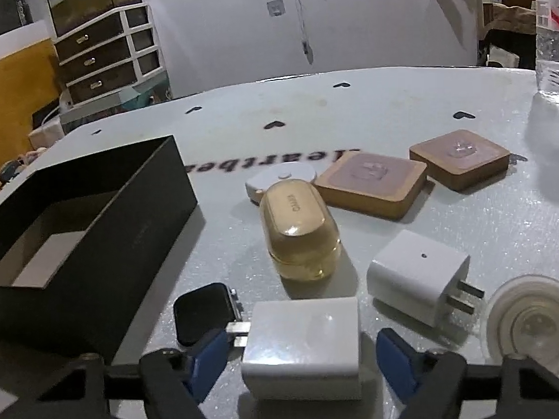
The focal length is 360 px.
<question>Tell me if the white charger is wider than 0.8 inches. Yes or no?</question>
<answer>yes</answer>
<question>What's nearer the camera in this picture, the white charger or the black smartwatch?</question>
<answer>the white charger</answer>
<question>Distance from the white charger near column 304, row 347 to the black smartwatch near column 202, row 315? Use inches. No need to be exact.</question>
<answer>3 inches</answer>
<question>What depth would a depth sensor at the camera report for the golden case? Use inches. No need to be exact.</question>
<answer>8 inches</answer>
